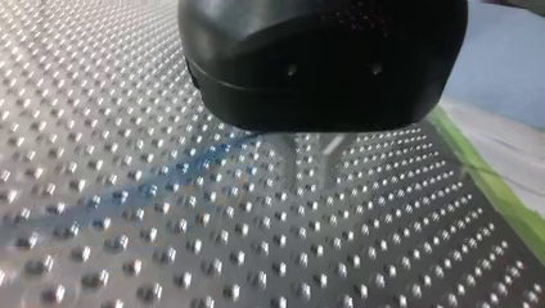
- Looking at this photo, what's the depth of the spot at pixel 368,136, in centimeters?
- 37.3 cm
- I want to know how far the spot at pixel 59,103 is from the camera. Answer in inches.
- 9.6 in
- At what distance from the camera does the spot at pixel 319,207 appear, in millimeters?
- 235 mm
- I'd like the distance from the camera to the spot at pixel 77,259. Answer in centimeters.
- 14.8 cm
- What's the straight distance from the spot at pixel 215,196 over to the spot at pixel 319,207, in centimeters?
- 6.4 cm
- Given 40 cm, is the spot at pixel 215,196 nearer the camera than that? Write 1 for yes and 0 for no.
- 1
